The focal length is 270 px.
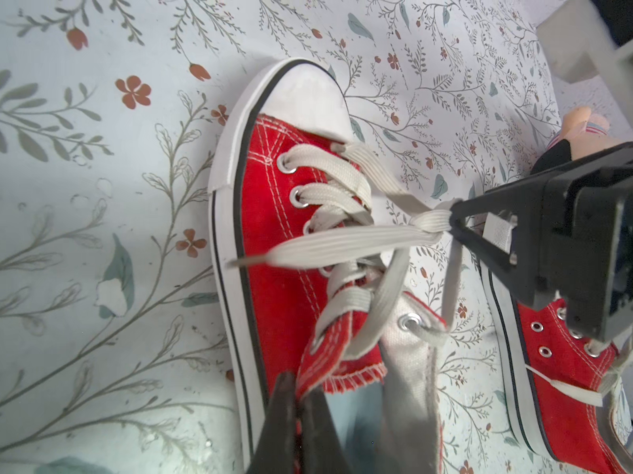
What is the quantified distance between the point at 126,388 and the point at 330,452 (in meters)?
0.10

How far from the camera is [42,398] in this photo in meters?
0.09

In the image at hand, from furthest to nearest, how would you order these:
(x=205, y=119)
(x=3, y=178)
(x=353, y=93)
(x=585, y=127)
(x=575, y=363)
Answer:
(x=585, y=127), (x=575, y=363), (x=353, y=93), (x=205, y=119), (x=3, y=178)

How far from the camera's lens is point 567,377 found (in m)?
0.24

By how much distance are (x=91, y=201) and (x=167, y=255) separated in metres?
0.04

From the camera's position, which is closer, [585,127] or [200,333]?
[200,333]

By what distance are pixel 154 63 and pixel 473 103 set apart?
13.43 inches

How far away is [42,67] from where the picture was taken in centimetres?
10.8

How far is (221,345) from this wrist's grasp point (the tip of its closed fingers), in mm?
53

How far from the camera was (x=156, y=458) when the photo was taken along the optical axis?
0.11 meters

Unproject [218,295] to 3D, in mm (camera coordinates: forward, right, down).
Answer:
(131, -49, 27)

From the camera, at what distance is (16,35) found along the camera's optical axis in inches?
4.14

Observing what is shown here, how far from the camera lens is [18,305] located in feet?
0.31

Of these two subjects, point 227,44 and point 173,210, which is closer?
point 173,210

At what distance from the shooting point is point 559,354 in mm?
245

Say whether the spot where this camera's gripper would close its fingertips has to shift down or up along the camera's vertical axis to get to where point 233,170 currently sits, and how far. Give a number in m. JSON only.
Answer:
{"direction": "up", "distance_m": 0.079}

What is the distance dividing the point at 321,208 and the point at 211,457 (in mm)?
121

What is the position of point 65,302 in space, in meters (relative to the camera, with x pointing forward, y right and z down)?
(0.101, -0.100, 0.024)

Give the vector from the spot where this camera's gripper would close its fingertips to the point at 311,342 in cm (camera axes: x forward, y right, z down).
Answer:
(0.3, 0.2, -1.3)

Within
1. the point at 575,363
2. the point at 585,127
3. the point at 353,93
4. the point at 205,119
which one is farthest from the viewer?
the point at 585,127

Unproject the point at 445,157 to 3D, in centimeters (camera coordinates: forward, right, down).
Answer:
(27.3, 12.9, -7.6)

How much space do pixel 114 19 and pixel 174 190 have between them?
0.281 feet

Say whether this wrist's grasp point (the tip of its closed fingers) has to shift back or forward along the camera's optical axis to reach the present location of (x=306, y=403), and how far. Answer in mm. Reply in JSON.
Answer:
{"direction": "back", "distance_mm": 20}

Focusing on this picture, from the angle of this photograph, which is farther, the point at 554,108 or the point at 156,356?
the point at 554,108

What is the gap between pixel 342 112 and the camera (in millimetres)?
189

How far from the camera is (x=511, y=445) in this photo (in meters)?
0.26

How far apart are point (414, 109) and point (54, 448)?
1.028 feet
